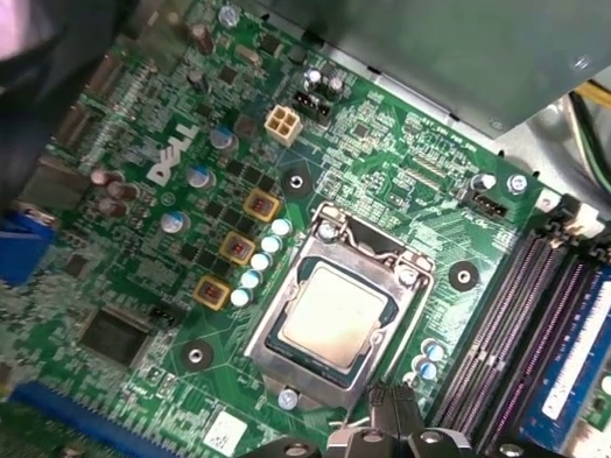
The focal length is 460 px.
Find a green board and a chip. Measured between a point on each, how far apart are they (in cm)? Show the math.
Green board: pixel (383, 160), depth ~ 18.3 cm
Chip: pixel (113, 335), depth ~ 16.7 cm
Offset in the image plane ~ 11.9 cm
Depth offset = 18.3 - 16.7 = 1.6 cm
Distance = sqrt(offset in the image plane**2 + depth offset**2) = sqrt(11.9**2 + 1.6**2) = 12.0 cm
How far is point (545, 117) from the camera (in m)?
0.200
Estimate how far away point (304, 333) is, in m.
0.171
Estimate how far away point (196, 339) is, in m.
0.172
